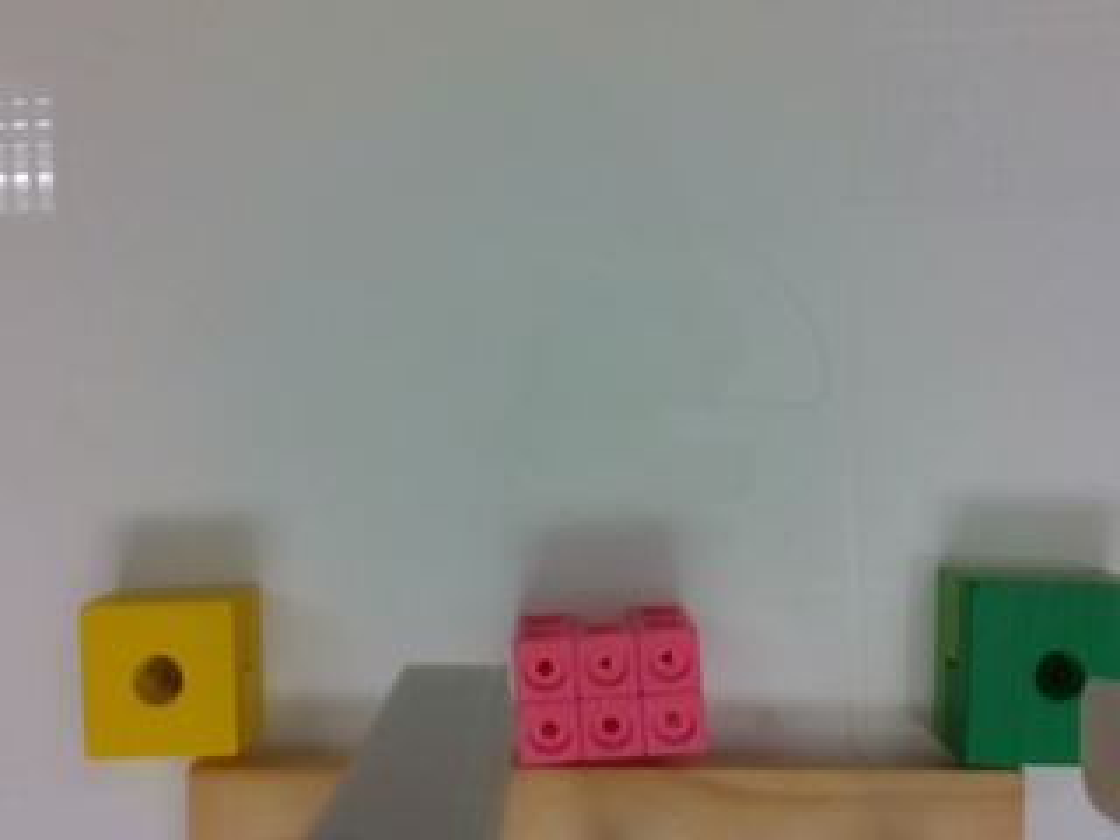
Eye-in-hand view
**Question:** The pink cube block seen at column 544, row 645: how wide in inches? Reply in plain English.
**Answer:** About 0.7 inches.

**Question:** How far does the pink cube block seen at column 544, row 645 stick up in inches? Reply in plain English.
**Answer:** It's 1.4 inches tall.

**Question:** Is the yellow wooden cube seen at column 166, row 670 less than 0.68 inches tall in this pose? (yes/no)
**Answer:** no

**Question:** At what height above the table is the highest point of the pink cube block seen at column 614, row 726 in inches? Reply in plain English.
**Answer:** Its top is 1.5 inches up.

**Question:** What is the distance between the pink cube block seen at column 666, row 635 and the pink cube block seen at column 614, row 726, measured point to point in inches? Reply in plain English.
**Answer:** Around 1.3 inches.

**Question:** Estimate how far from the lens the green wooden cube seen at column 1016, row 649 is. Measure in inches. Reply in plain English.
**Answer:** About 13.7 inches.

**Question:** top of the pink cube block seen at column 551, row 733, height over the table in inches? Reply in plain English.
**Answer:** It reaches 1.4 inches.

